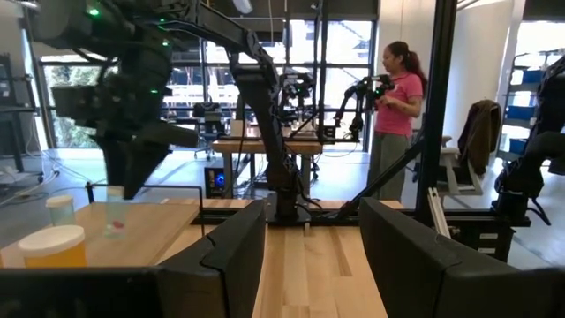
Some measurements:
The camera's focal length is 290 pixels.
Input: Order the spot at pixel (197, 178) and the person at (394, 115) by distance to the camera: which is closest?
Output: the person at (394, 115)
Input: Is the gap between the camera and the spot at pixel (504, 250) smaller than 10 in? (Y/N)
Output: N
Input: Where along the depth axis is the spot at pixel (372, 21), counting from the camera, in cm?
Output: about 393.5 cm
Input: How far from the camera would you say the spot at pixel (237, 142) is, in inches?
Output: about 79.2 in
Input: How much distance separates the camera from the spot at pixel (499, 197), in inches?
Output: about 30.9 in
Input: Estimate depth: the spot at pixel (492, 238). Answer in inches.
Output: about 29.7 in
